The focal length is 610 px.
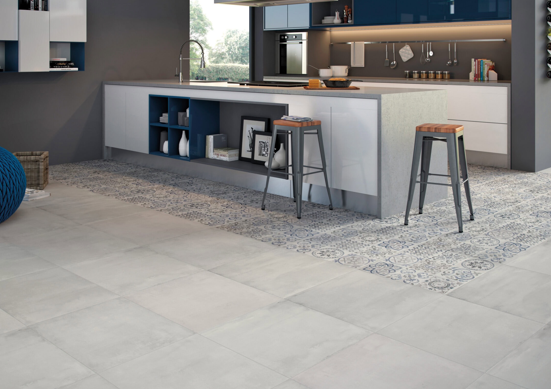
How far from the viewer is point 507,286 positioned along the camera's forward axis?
122 inches

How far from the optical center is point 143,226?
169 inches

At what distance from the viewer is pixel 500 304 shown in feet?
9.40

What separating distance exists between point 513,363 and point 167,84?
482 cm

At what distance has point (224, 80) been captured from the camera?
9.22 meters

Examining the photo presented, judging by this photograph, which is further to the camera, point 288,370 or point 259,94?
point 259,94

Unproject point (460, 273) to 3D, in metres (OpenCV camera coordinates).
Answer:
(1.00, 0.43, 3.29)

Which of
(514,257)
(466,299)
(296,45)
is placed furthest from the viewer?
(296,45)

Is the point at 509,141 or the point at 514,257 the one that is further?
the point at 509,141

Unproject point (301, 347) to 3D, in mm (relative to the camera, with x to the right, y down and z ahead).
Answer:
(106, 613, 2430)

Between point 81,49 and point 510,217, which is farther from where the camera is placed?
point 81,49

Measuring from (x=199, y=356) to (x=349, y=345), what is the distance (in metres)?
0.60

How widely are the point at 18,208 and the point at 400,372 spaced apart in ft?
11.7

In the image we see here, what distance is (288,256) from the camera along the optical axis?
359 centimetres

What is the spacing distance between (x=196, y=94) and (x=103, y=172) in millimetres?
1432

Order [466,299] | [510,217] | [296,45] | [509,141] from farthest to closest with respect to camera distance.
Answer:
[296,45], [509,141], [510,217], [466,299]

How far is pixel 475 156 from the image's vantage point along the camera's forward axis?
6902 millimetres

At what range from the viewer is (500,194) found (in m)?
5.31

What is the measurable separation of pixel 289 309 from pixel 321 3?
6933 millimetres

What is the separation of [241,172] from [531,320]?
3447mm

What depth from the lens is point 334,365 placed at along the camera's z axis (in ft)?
7.49

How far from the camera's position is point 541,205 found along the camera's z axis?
489 centimetres

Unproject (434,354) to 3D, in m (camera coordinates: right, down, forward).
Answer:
(0.62, 0.62, 2.36)
